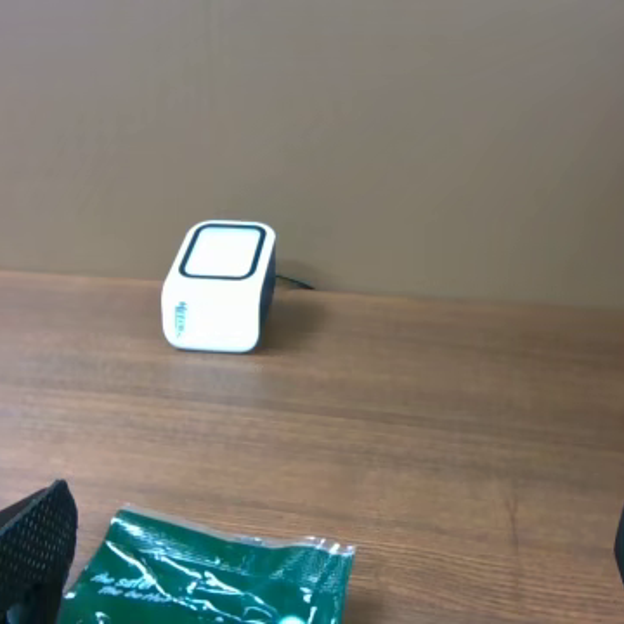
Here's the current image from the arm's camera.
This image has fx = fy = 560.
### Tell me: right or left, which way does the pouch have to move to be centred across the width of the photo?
right

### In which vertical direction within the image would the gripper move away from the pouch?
up

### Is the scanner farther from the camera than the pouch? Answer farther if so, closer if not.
farther

